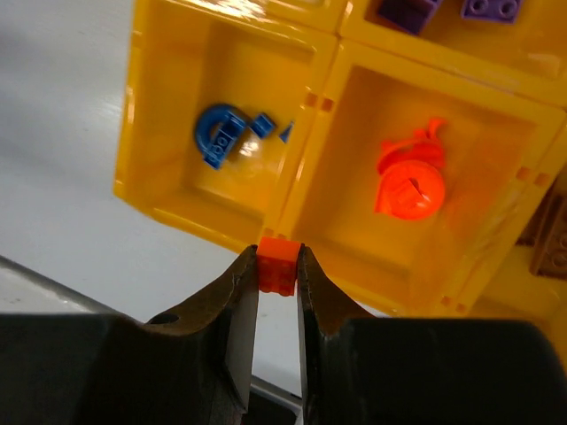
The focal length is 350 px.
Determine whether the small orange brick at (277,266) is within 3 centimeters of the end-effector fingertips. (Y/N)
Y
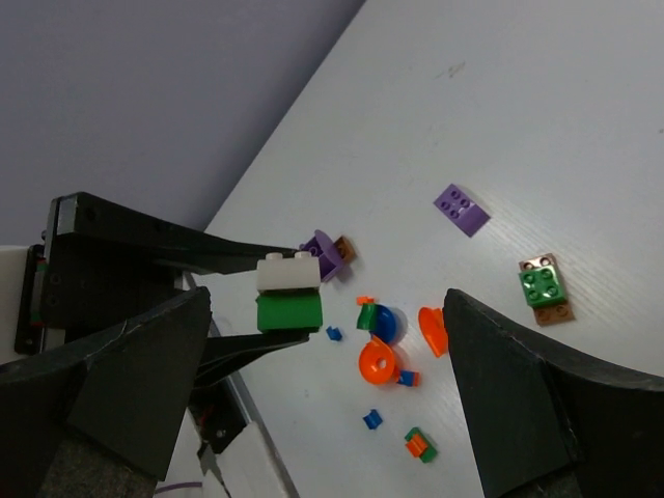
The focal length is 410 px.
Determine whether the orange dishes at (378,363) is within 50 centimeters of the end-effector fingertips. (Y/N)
Y
